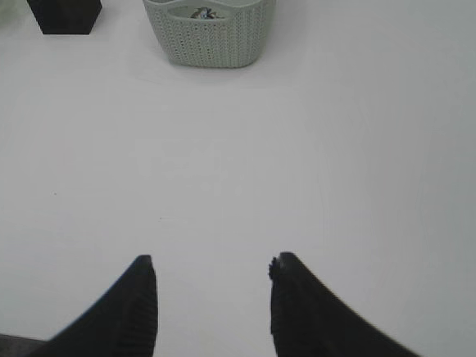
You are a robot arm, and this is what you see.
1. Approach-axis distance from fingertips to the basket seen at (x=210, y=32), please.
Options: 22.5 cm | 38.5 cm
38.5 cm
